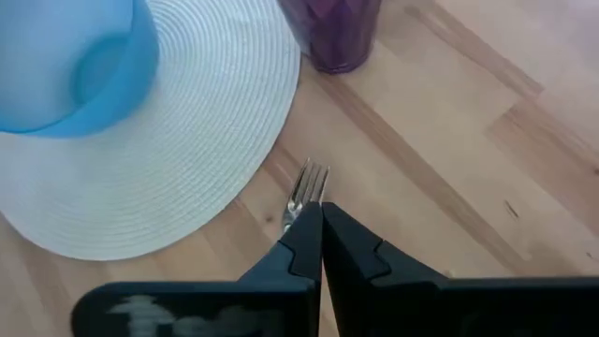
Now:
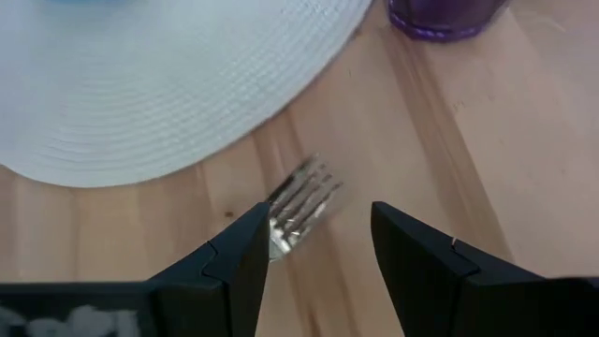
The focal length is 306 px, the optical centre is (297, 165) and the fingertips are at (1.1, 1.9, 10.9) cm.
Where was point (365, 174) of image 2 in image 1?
[341, 158]
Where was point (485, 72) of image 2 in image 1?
[379, 79]
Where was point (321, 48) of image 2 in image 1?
[283, 99]
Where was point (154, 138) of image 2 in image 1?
[199, 194]
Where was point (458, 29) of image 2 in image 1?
[355, 62]
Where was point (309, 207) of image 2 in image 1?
[319, 183]
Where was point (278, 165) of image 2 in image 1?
[287, 176]
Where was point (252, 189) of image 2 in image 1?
[277, 198]
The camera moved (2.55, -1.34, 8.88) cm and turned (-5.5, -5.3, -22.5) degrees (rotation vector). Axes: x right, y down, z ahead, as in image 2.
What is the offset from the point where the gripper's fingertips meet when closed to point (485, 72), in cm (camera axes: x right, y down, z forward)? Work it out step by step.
Match in image 1: (379, 79)
Lens distortion: small
Without the rotation = (379, 79) rotated by (5.5, 5.3, 22.5) degrees = (447, 90)
Shift in x = 447 - 485 = -38 px
Pixels from centre = 447 - 297 = 150 px
Depth = (focal length × move right - pixels from centre × move ahead) / shift = (306 × 2.55 - 150 × 8.88) / (-38) = (780.3 - 1332) / (-38) = -551.7 / (-38) = 14.5 cm
Right of the camera = (x - centre x) × depth / focal length = (485 - 297) × 14.5 / 306 = 8.9 cm
Down from the camera = (y - centre y) × depth / focal length = (72 - 165) × 14.5 / 306 = -4.4 cm
Offset = (right, down, depth) - fingertips = (8.9, -4.4, 14.5) - (1.1, 1.9, 10.9) = (7.8, -6.3, 3.6) cm
Between the fingers? no
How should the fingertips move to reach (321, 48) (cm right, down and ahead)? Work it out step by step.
Match in image 1: (283, 99)
Lens distortion: small
Without the rotation = (283, 99) rotated by (5.5, 5.3, 22.5) degrees = (344, 73)
Shift in y = 73 - 48 = 25 px
Pixels from centre = 73 - 165 = -92 px
Depth = (focal length × move down - pixels from centre × move ahead) / shift = (306 × (-1.34) - (-92) × 8.88) / 25 = (-410.04 - (-816.96)) / 25 = 406.92 / 25 = 16.3 cm
Right of the camera = (x - centre x) × depth / focal length = (321 - 297) × 16.3 / 306 = 1.3 cm
Down from the camera = (y - centre y) × depth / focal length = (48 - 165) × 16.3 / 306 = -6.2 cm
Offset = (right, down, depth) - fingertips = (1.3, -6.2, 16.3) - (1.1, 1.9, 10.9) = (0.2, -8.1, 5.4) cm
Between the fingers? no
